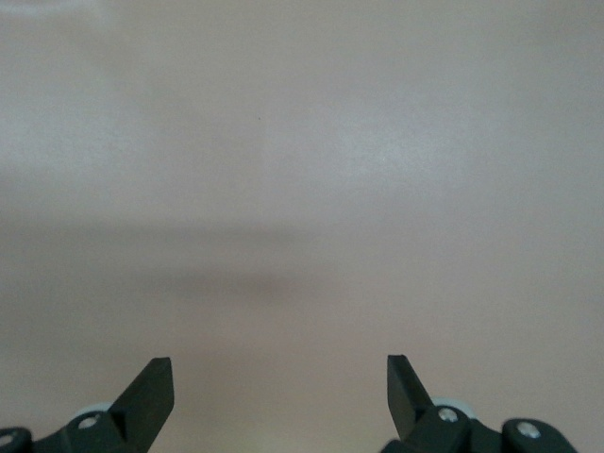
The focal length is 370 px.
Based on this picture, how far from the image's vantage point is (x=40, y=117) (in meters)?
0.633

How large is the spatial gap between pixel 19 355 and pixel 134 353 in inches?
8.76

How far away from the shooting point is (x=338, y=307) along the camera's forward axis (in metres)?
0.644

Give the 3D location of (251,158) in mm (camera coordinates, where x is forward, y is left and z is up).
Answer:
(623, 90, 119)

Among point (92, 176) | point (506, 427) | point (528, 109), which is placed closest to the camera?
point (506, 427)

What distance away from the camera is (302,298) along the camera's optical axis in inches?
25.42

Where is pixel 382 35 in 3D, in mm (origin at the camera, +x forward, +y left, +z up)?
(582, -126, 309)

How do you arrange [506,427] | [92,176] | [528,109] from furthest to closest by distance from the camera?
[92,176]
[528,109]
[506,427]

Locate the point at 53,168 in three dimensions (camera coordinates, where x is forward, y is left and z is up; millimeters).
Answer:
(644, 447, 106)

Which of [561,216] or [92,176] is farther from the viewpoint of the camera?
[92,176]

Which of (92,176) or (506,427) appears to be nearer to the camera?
(506,427)

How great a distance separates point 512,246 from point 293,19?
524mm

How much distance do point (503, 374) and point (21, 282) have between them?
2.932 feet

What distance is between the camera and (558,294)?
24.35 inches

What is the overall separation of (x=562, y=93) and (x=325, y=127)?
1.248ft

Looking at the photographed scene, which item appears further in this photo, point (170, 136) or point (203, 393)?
point (203, 393)

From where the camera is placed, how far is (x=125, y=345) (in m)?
0.667

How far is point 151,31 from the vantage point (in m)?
0.599

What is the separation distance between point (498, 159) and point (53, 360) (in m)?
0.871

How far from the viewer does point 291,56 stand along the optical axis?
1.951 feet

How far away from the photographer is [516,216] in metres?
0.605

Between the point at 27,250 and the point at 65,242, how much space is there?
3.00 inches

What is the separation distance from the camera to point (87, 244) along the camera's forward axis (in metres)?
0.657
